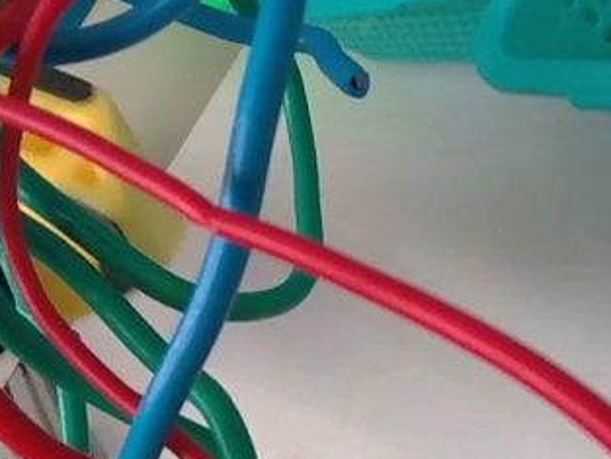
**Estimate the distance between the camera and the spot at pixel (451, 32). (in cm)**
41.2cm

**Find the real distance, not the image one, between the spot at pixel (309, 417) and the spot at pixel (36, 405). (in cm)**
37.9cm

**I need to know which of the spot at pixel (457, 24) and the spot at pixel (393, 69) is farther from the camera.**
the spot at pixel (393, 69)

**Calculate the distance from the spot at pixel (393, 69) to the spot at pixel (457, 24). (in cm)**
14.6cm

